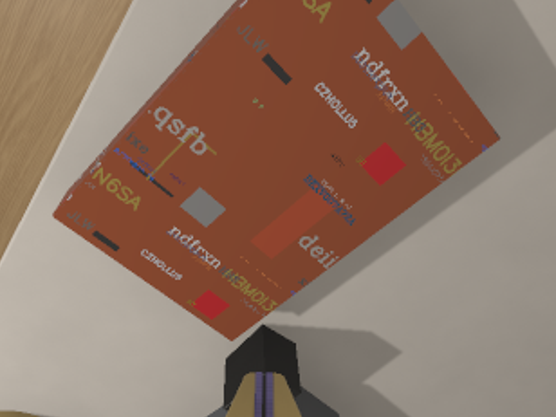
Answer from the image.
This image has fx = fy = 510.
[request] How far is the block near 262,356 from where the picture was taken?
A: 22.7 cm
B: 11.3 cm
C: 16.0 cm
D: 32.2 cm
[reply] D
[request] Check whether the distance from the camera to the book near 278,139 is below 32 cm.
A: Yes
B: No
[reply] A
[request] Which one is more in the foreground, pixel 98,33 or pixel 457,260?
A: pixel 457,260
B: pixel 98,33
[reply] A
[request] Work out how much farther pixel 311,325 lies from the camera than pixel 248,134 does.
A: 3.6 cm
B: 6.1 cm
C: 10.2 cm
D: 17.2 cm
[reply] C
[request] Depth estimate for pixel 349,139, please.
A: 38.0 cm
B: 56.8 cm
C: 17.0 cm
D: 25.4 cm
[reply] D
